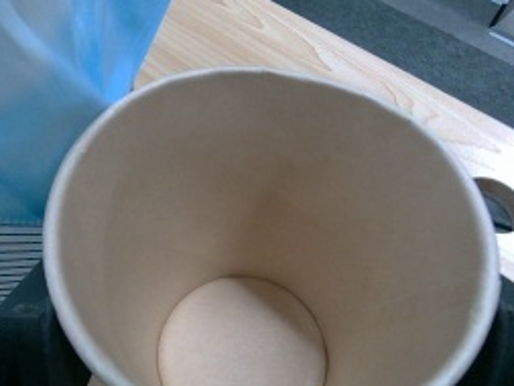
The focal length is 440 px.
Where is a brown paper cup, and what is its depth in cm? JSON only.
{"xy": [267, 265], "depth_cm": 16.8}
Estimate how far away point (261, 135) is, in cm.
11.2
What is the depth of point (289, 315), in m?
0.166
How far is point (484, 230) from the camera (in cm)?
7.6
